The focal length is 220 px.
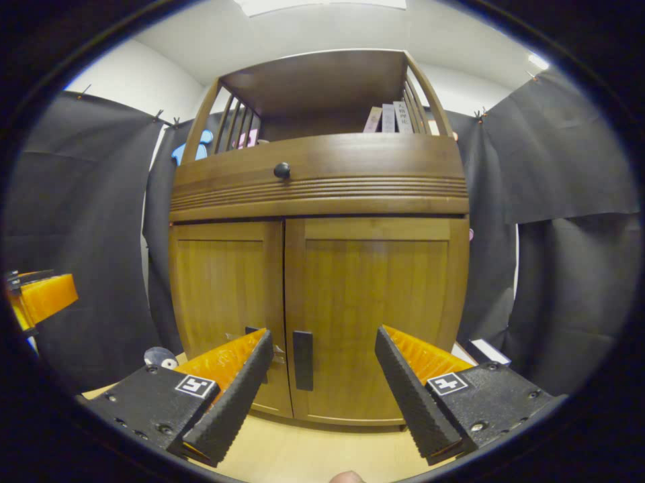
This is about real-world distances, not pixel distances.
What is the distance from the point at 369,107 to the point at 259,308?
837mm

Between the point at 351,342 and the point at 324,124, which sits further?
the point at 324,124

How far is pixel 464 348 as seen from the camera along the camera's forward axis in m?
0.401

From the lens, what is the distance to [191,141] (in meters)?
0.370

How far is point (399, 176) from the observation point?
28.4 cm

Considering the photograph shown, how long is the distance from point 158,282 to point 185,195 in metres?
0.799

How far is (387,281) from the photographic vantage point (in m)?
0.288

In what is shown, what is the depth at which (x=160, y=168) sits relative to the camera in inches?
33.78

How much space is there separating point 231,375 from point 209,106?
61.1cm

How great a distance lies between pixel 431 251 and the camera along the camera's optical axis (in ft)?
0.903

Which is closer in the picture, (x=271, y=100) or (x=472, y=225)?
(x=271, y=100)

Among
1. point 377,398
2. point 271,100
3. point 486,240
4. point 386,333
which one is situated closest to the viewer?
point 386,333

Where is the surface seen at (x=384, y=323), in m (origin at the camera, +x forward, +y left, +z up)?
(0.287, -0.092, -0.137)

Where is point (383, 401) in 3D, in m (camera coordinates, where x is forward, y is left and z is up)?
(0.282, -0.116, -0.335)

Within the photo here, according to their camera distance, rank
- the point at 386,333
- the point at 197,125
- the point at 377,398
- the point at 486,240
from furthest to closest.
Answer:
1. the point at 486,240
2. the point at 197,125
3. the point at 377,398
4. the point at 386,333

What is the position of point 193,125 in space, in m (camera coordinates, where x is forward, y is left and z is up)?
(0.365, 0.296, 0.310)

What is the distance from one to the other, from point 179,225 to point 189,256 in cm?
7.4

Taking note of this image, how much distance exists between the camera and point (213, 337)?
1.173 ft

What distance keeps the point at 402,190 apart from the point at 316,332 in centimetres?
27.0

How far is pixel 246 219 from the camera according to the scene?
333mm

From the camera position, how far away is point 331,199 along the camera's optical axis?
298 mm

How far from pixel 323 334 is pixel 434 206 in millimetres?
270

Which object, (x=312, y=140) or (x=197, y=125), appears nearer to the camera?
(x=312, y=140)
